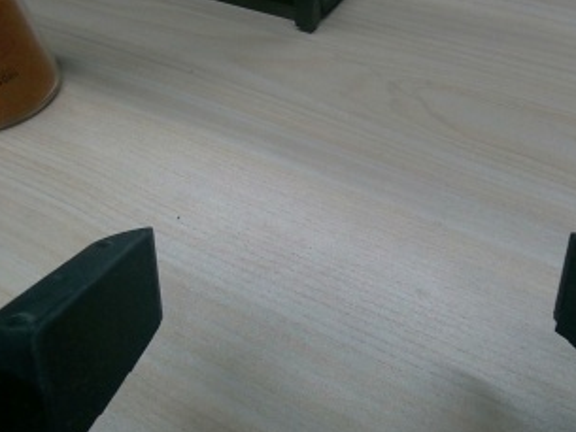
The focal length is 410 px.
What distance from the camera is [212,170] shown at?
0.672 feet

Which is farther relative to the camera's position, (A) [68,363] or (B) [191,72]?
(B) [191,72]

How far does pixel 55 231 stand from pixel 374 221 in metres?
0.14

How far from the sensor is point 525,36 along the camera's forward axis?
280 millimetres

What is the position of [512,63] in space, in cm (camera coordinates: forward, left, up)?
(26.1, -14.9, 10.2)

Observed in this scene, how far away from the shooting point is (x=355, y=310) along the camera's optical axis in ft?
0.52

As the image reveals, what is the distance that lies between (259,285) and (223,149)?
0.267ft

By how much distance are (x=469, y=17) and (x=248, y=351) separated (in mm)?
288

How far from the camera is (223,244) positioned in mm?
178

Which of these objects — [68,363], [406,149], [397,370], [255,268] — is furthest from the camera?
[406,149]

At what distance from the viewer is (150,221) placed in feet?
0.61

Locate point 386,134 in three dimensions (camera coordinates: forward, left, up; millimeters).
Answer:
(219, -54, 44)

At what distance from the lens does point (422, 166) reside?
20.4 cm

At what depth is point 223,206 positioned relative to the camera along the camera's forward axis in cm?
19.1

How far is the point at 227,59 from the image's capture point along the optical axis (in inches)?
10.40

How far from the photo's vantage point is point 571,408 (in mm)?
132

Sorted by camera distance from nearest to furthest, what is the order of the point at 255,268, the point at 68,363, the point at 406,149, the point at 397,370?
the point at 68,363
the point at 397,370
the point at 255,268
the point at 406,149

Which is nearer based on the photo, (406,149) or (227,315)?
(227,315)

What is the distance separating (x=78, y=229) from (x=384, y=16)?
0.25 meters

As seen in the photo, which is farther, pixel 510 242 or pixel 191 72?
pixel 191 72

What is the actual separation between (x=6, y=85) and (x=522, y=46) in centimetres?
31.5

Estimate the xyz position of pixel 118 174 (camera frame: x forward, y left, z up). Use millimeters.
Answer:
(205, 82, 20)

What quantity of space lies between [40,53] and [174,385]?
0.19 metres
